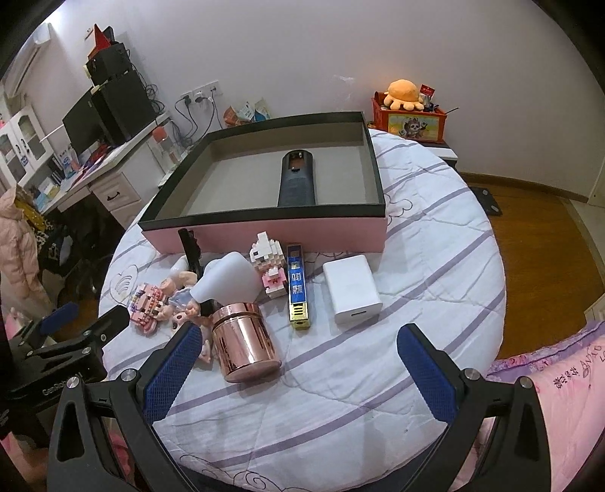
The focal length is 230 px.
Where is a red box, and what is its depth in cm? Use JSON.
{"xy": [410, 123], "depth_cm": 82.3}
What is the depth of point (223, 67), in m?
0.840
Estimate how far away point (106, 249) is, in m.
1.408
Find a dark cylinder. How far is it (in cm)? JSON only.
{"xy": [297, 181], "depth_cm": 28.1}
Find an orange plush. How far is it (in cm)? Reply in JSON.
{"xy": [404, 92], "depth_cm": 74.1}
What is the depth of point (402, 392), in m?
0.140
